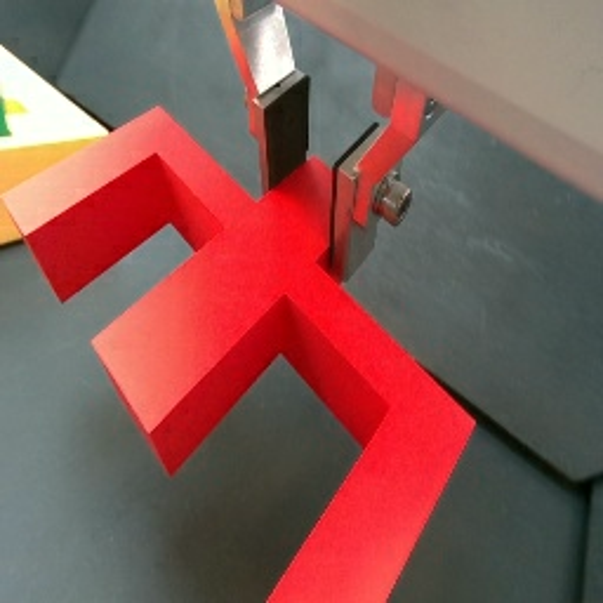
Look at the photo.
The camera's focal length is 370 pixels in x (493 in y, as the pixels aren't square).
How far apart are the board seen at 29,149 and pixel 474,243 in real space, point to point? 0.307 m
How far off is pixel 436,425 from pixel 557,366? 0.166 m
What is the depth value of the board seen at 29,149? 0.246 m
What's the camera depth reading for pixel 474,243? 0.253 m
